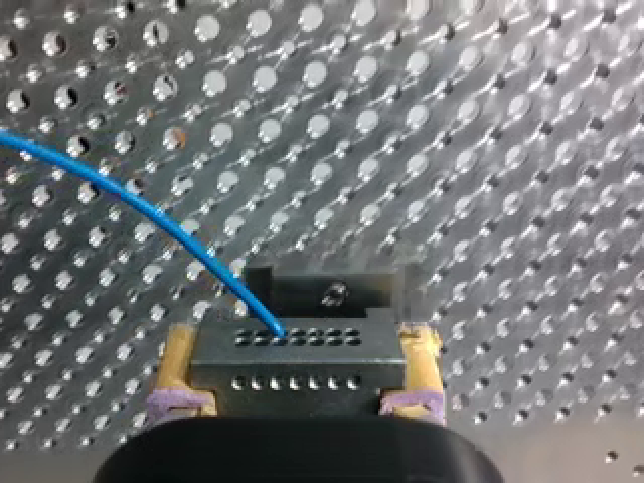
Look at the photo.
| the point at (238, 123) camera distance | 24.8 centimetres. |
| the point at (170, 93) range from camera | 24.3 centimetres. |
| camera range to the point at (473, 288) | 27.8 centimetres. |
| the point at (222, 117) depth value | 24.7 centimetres. |
